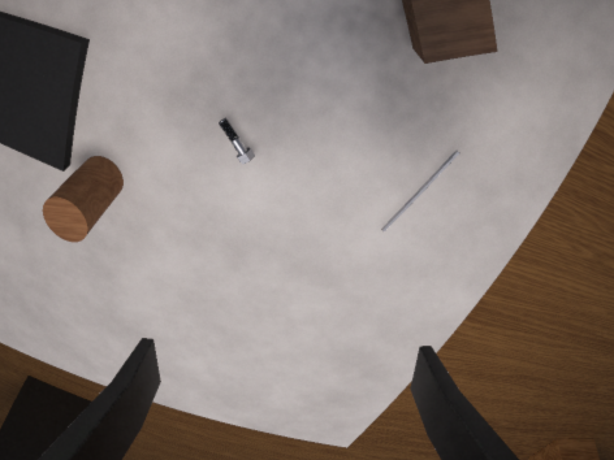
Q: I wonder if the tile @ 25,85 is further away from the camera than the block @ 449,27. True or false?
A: true
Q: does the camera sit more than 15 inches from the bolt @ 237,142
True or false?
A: false
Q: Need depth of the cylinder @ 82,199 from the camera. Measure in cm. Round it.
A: approx. 22 centimeters
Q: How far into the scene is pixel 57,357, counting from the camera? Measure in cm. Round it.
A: approx. 43 centimeters
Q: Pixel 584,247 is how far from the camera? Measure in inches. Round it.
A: approx. 40 inches
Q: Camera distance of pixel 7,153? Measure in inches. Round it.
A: approx. 10 inches
